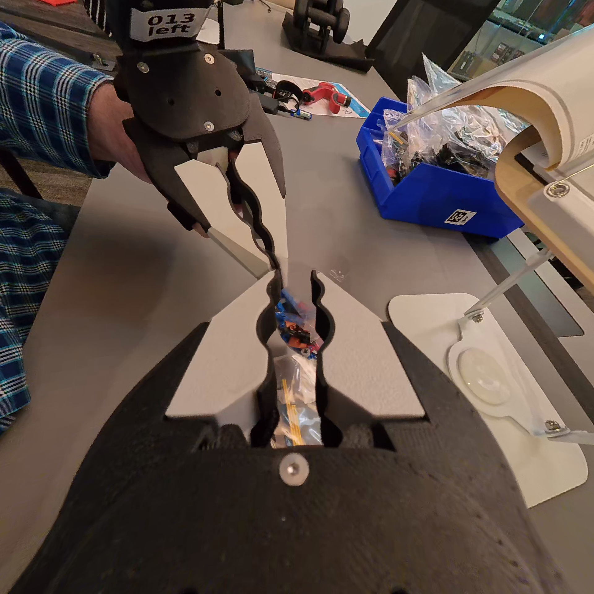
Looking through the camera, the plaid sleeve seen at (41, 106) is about 179 mm away.
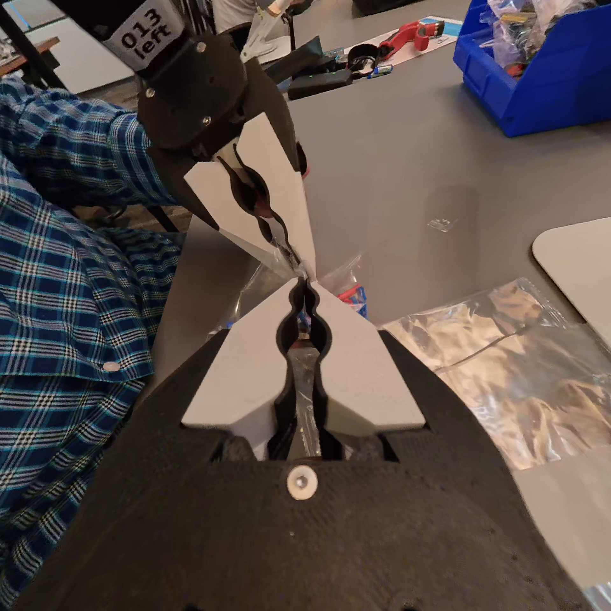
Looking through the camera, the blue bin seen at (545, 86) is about 258 mm away.
